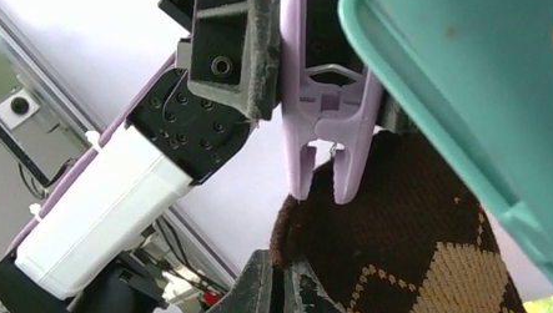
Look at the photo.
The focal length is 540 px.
Q: Pick the farther one: the spot at pixel (91,9) or the spot at pixel (112,158).
1: the spot at pixel (91,9)
2: the spot at pixel (112,158)
A: 1: the spot at pixel (91,9)
Q: Pick the farther one: the spot at pixel (257,51) or the spot at pixel (75,132).
1: the spot at pixel (257,51)
2: the spot at pixel (75,132)
A: 2: the spot at pixel (75,132)
Q: Pick the farther one: the spot at pixel (212,15) or the spot at pixel (70,289).
1: the spot at pixel (70,289)
2: the spot at pixel (212,15)
A: 1: the spot at pixel (70,289)
Q: Quick one: depth of the spot at pixel (427,268)?
1: 54 cm
2: 28 cm
3: 15 cm
4: 103 cm
A: 3: 15 cm
